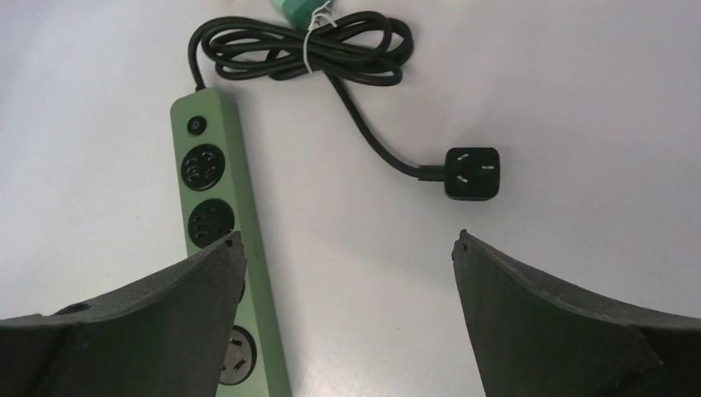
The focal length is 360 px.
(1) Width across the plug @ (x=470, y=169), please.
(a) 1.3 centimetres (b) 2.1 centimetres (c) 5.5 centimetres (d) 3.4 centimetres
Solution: d
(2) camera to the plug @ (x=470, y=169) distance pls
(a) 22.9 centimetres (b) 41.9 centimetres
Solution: a
